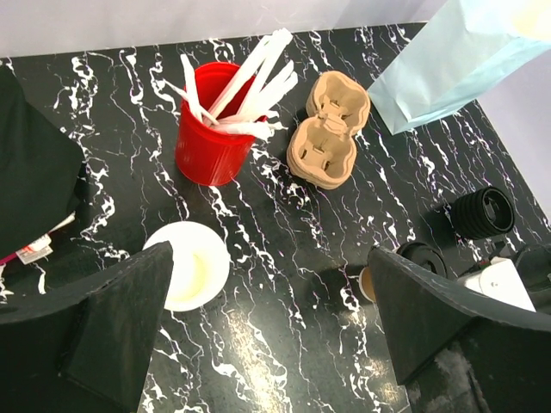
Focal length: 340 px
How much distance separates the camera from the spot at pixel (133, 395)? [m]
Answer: 0.108 m
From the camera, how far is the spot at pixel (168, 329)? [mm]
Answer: 440 mm
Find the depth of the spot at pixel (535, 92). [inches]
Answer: 29.9 in
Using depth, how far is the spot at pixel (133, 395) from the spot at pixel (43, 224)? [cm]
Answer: 35.1 cm
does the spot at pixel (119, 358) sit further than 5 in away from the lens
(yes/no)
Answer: no
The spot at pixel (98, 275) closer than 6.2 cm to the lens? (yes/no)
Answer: no
